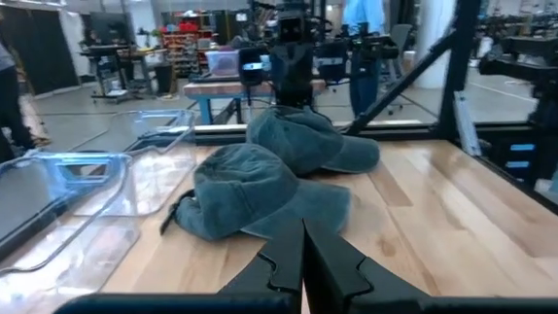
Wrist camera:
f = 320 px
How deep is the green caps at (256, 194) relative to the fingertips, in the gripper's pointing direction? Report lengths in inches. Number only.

11.0

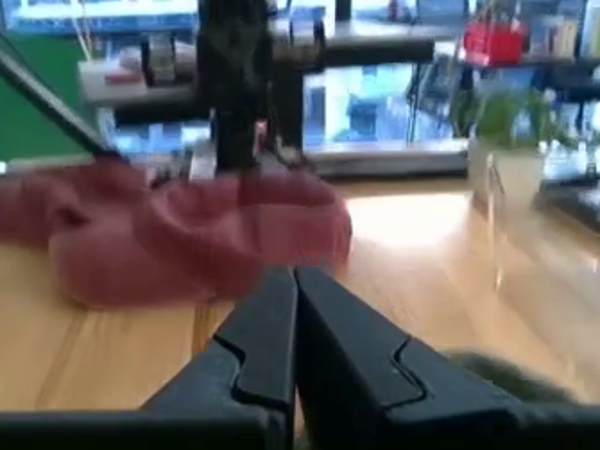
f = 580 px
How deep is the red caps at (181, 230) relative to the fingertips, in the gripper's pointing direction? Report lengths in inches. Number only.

14.1

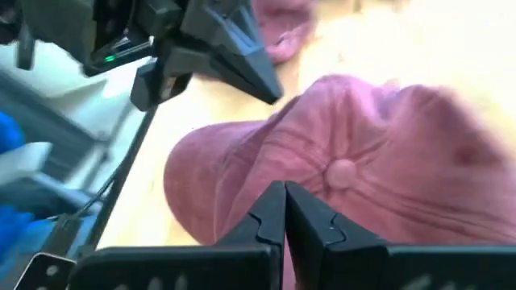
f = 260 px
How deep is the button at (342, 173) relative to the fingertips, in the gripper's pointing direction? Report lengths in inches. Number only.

1.7

